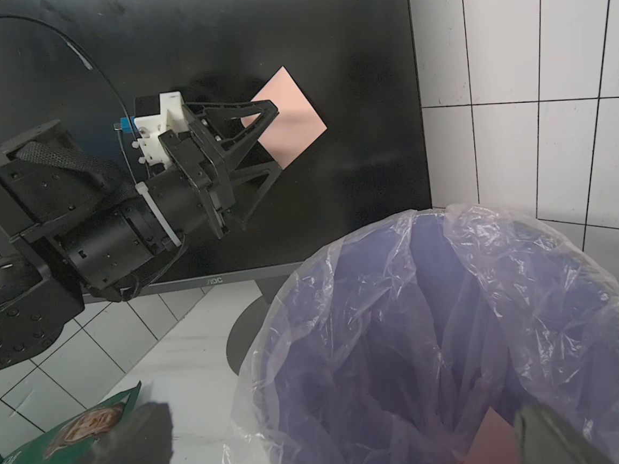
<question>lateral offset of the blue bin located at (401, 228) from the end effector's fingertips. Tell me briefly.</question>
<answer>Close to 50 millimeters right.</answer>
<question>Could you estimate how far the monitor located at (178, 34) is from the fingertips of the gripper? Tell me briefly.</question>
<answer>roughly 404 millimeters</answer>
<question>How far in the gripper's pointing direction does the pink sticky note located at (293, 117) lie beyond the fingertips? Tell me briefly.</question>
<answer>Approximately 341 millimeters.</answer>
